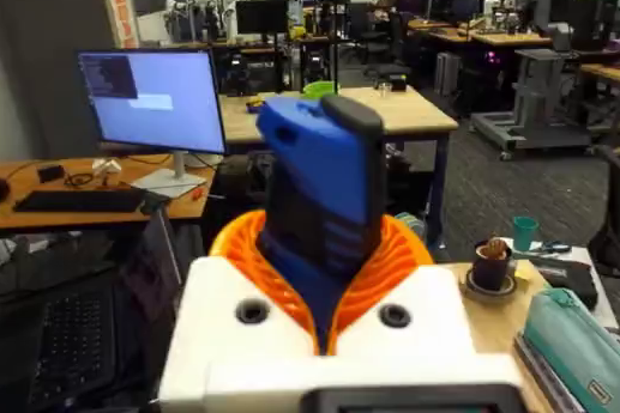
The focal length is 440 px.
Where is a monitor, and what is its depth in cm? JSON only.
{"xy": [154, 102], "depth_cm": 160.3}
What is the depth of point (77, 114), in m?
3.26
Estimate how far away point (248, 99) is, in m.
2.92
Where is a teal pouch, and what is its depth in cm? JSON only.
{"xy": [585, 340], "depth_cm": 66.2}
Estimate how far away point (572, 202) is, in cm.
307.1
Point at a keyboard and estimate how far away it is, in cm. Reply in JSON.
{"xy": [77, 202], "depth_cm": 160.6}
